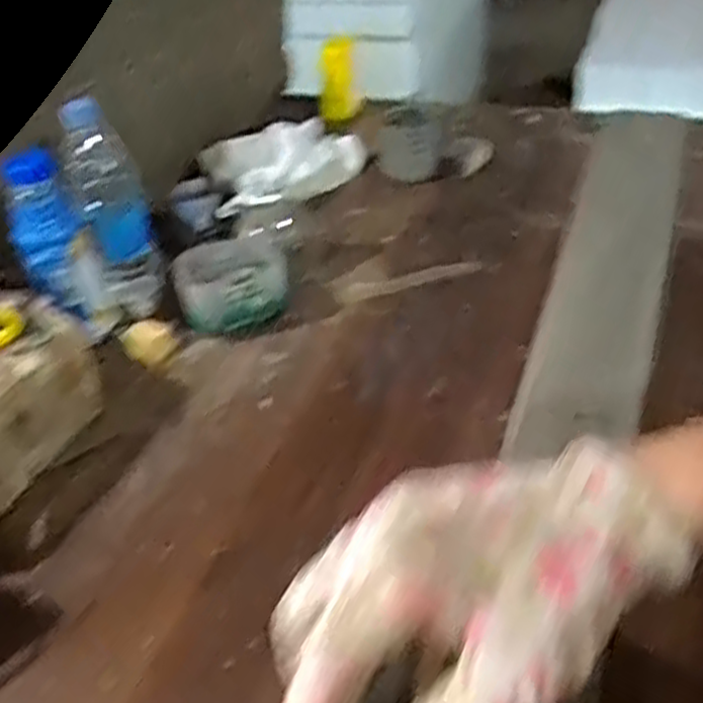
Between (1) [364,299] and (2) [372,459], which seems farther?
(1) [364,299]

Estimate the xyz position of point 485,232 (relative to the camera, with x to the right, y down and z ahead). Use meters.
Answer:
(0.150, -0.134, 0.910)

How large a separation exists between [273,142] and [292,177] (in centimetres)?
5.1

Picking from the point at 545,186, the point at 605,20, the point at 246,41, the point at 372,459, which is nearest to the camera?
the point at 372,459

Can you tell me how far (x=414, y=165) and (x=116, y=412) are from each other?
52.5 cm

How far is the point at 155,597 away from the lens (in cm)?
58.0

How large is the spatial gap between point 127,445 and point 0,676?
0.693 feet

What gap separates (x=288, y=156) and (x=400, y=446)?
498 millimetres

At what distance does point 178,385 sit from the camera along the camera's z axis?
765mm

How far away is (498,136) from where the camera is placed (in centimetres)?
109.7

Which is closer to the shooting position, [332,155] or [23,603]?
[23,603]

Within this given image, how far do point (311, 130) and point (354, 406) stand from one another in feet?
1.727

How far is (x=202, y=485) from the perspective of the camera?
649 millimetres

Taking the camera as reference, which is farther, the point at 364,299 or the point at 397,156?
the point at 397,156

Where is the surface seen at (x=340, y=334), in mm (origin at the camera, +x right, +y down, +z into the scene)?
(-11, -18, 832)

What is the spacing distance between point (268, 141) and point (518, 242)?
34.9 cm

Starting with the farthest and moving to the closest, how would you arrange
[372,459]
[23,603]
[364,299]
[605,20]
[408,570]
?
[605,20], [364,299], [372,459], [23,603], [408,570]

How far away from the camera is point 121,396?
0.720 m

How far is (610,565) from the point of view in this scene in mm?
243

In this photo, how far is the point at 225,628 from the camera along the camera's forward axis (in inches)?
21.60

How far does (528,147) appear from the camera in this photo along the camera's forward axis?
1058mm

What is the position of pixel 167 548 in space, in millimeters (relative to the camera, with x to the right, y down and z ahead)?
(-141, 151, 615)

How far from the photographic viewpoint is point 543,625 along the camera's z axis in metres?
0.238
